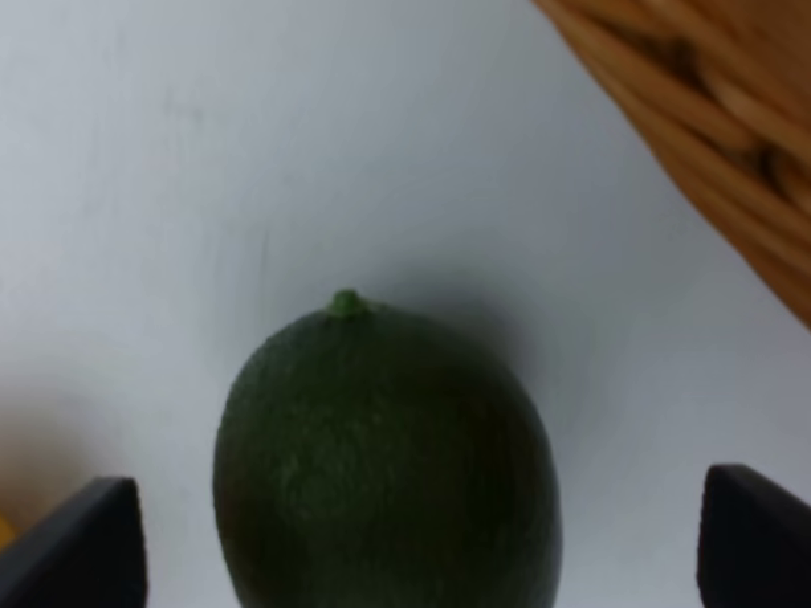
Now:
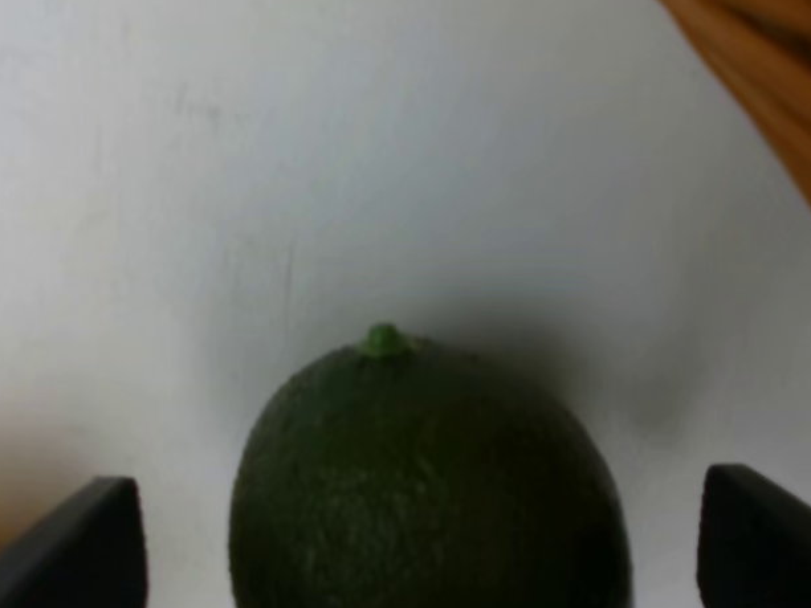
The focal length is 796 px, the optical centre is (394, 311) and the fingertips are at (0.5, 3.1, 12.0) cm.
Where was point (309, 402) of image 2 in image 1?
[282, 355]
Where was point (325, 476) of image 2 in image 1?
[296, 411]
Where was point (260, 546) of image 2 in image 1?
[240, 475]
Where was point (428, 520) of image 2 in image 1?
[381, 444]
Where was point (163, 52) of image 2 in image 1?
[151, 54]
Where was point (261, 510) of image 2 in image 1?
[241, 444]
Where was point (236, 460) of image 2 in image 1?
[220, 412]
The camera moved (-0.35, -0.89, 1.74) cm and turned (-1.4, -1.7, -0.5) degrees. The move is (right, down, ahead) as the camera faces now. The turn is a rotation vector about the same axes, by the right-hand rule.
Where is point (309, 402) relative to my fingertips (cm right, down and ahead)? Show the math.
In image 1: (282, 355)
Lens distortion: small
Without the rotation = (282, 355) rotated by (1.4, 1.7, 0.5) degrees = (306, 335)
Disparity in y = 335 − 402 = -67 px
Pixels from centre = 335 − 311 = 24 px
Depth = (focal length × move down − pixels from centre × move ahead) ÷ disparity = (796 × (-0.89) − 24 × 1.74) ÷ (-67) = (-708.44 − 41.76) ÷ (-67) = -750.2 ÷ (-67) = 11.2 cm
Right of the camera = (x − centre x) × depth ÷ focal length = (309 − 394) × 11.2 ÷ 796 = -1.2 cm
Down from the camera = (y − centre y) × depth ÷ focal length = (402 − 311) × 11.2 ÷ 796 = 1.3 cm
From the fingertips = (right, down, depth) − fingertips = (-1.2, 1.3, 11.2) − (0.5, 3.1, 12.0) = (-1.7, -1.8, -0.8) cm
Between the fingers? no
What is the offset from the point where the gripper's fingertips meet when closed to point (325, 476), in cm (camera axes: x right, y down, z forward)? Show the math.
In image 1: (296, 411)
Lens distortion: small
Without the rotation = (296, 411) rotated by (1.4, 1.7, 0.5) degrees = (319, 390)
Disparity in y = 390 − 476 = -86 px
Pixels from centre = 390 − 311 = 79 px
Depth = (focal length × move down − pixels from centre × move ahead) ÷ disparity = (796 × (-0.89) − 79 × 1.74) ÷ (-86) = (-708.44 − 137.46) ÷ (-86) = -845.9 ÷ (-86) = 9.8 cm
Right of the camera = (x − centre x) × depth ÷ focal length = (325 − 394) × 9.8 ÷ 796 = -0.8 cm
Down from the camera = (y − centre y) × depth ÷ focal length = (476 − 311) × 9.8 ÷ 796 = 2.0 cm
From the fingertips = (right, down, depth) − fingertips = (-0.8, 2.0, 9.8) − (0.5, 3.1, 12.0) = (-1.3, -1.1, -2.2) cm
Between the fingers? maybe
